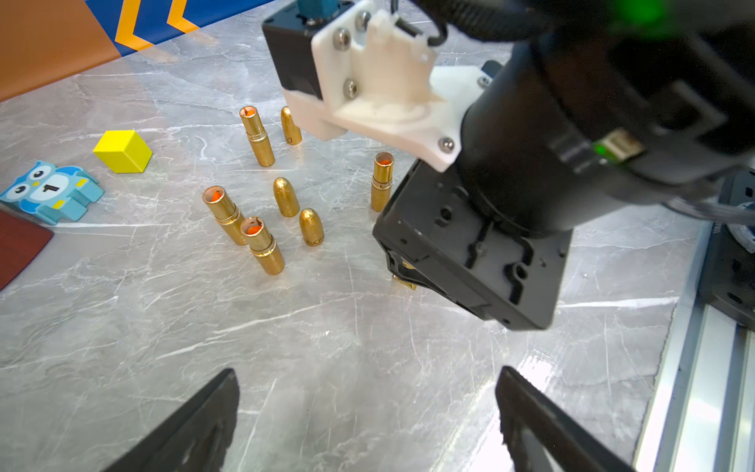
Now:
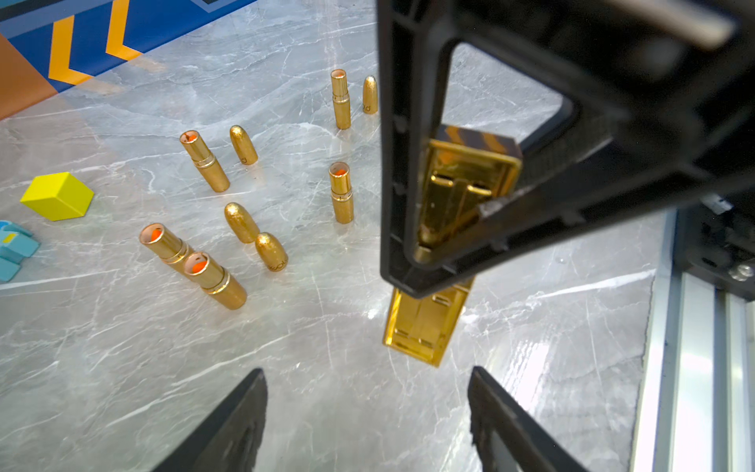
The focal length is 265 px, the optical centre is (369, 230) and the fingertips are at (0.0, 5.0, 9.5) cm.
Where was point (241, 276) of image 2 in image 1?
[281, 246]
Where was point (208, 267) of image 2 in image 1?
[261, 231]
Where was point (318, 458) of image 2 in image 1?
[340, 416]
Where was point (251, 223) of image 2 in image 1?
[294, 199]
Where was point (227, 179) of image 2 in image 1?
[273, 156]
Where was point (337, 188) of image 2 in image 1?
[380, 176]
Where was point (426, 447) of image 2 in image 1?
[438, 423]
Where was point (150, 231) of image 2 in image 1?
[212, 192]
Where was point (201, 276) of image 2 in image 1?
[254, 238]
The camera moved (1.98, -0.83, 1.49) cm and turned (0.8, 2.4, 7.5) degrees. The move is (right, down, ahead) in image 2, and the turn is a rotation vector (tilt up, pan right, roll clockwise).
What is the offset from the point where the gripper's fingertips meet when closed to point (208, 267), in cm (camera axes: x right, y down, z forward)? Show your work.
Match in image 1: (261, 231)
Lens distortion: small
With the camera's turn undone = (261, 231) rotated by (-0.8, -2.4, -7.5) degrees = (249, 250)
Disparity in x = 249 - 208 = 41 px
Pixels from centre = 249 - 369 = -120 px
Depth = (focal length × move right - pixels from centre × move ahead) / disparity = (265 × 1.98 - (-120) × 1.49) / 41 = (524.7 - (-178.8)) / 41 = 703.5 / 41 = 17.2 cm
Right of the camera ≈ -10.4 cm
Down from the camera ≈ 2.2 cm
Offset = (right, down, depth) - fingertips = (-10.4, 2.2, 17.2) - (0.0, 5.0, 9.5) = (-10.4, -2.8, 7.7) cm
Between the fingers? no
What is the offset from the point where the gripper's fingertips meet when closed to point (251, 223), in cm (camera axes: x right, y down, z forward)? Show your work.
Match in image 1: (294, 199)
Lens distortion: small
With the camera's turn undone = (294, 199) rotated by (-0.8, -2.4, -7.5) degrees = (279, 213)
Disparity in x = 279 - 251 = 28 px
Pixels from centre = 279 - 369 = -90 px
Depth = (focal length × move right - pixels from centre × move ahead) / disparity = (265 × 1.98 - (-90) × 1.49) / 28 = (524.7 - (-134.1)) / 28 = 658.8 / 28 = 23.5 cm
Right of the camera = (x - centre x) × depth / focal length = (251 - 369) × 23.5 / 265 = -10.5 cm
Down from the camera = (y - centre y) × depth / focal length = (223 - 230) × 23.5 / 265 = -0.6 cm
Offset = (right, down, depth) - fingertips = (-10.5, -0.6, 23.5) - (0.0, 5.0, 9.5) = (-10.5, -5.6, 14.0) cm
Between the fingers? no
